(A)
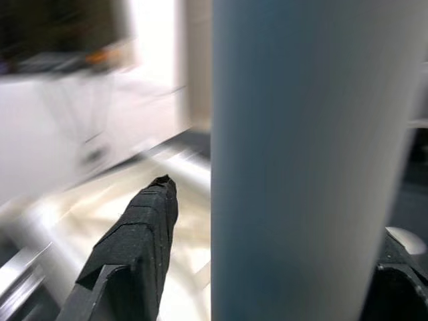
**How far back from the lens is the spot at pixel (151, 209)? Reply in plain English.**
Maybe 0.080 metres.

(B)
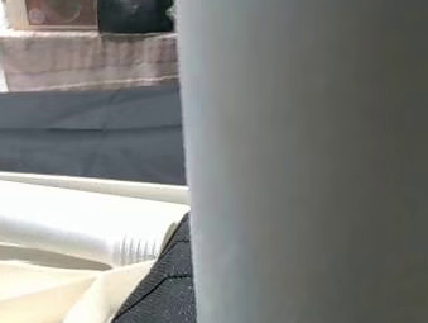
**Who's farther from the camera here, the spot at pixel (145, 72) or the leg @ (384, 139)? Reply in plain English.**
The spot at pixel (145, 72) is further.

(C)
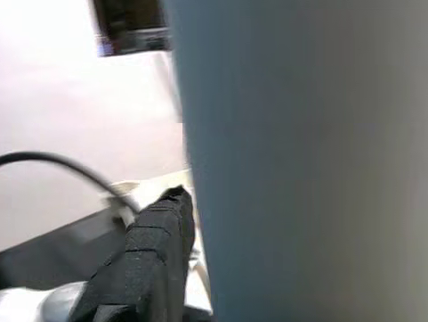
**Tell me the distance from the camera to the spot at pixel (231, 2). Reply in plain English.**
Depth: 0.042 metres.

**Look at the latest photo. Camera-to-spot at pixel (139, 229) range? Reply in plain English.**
Depth: 0.079 metres.

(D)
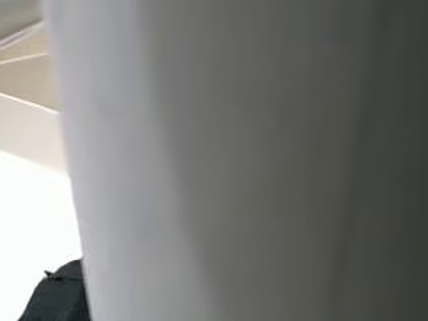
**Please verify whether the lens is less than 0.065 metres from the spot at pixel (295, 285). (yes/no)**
yes

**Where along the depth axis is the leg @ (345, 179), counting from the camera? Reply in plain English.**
Around 0.043 metres.

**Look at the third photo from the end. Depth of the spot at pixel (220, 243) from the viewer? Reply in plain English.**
0.056 metres.

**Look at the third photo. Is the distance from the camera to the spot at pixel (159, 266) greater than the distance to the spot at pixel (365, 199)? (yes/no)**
yes

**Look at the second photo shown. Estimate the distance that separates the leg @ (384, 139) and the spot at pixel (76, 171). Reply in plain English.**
Close to 0.536 metres.

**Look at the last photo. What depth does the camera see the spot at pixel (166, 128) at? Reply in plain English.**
Looks like 0.046 metres.

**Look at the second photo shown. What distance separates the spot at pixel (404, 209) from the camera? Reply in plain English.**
The spot at pixel (404, 209) sits about 0.045 metres away.

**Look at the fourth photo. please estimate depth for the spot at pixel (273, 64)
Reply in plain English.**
Roughly 0.042 metres from the viewpoint.

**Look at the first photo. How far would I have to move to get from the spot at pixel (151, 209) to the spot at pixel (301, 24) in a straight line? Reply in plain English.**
approx 0.061 metres

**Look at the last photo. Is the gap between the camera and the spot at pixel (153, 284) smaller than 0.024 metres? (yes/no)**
no

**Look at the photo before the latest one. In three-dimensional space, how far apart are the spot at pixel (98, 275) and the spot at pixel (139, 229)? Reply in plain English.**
Straight line: 0.014 metres.

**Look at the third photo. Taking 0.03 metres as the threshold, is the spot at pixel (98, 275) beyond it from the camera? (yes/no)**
yes

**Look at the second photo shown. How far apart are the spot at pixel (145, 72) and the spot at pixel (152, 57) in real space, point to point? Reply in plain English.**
About 0.036 metres apart.

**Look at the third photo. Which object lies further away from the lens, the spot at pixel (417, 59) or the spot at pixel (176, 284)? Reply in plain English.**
The spot at pixel (176, 284) is further.

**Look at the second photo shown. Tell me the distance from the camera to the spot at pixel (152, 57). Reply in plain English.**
Estimated at 1.120 metres.

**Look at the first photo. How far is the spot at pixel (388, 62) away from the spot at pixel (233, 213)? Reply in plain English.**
About 0.042 metres, straight-line.

